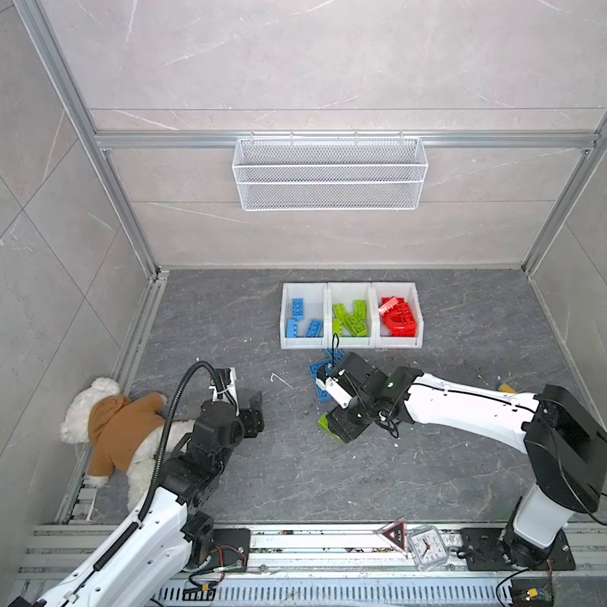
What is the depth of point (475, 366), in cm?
101.4
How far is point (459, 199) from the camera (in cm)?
108.4
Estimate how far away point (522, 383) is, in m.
0.982
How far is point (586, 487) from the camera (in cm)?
44.8
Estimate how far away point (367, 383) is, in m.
0.671
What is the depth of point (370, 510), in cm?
80.3
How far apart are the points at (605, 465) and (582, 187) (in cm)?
80.8
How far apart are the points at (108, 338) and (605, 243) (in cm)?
127.5
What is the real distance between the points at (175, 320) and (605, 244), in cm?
113.0
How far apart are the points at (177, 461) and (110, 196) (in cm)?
73.8
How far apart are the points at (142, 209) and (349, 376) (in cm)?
79.7
